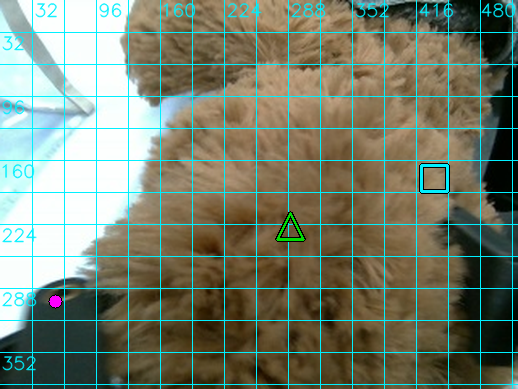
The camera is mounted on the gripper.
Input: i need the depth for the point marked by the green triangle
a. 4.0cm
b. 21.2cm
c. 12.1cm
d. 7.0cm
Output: d
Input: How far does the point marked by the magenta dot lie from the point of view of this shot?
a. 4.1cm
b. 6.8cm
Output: b
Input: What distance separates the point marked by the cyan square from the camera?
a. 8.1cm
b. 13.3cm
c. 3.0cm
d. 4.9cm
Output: a
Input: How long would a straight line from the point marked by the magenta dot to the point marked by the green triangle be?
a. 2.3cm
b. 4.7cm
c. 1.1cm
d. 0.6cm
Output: b
